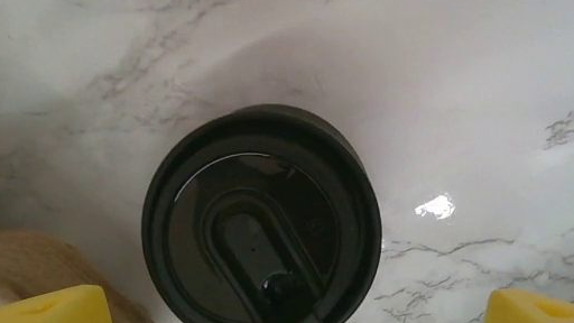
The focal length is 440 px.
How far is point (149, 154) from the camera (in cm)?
20.9
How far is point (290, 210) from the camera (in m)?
0.16
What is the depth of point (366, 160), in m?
0.21
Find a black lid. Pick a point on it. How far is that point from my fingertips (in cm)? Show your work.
Where the fingertips would meet: at (296, 308), depth ≈ 9.3 cm
Black lid: at (264, 229), depth ≈ 16.2 cm
Ahead = object depth − fingertip depth = 16.2 − 9.3 = 6.9 cm
Right of the fingertips ≈ -1.2 cm
Down from the fingertips ≈ -0.3 cm
Straight-line distance = √(ahead² + right² + down²) = √(6.9² + (-1.2)² + (-0.3)²) = 7.0 cm
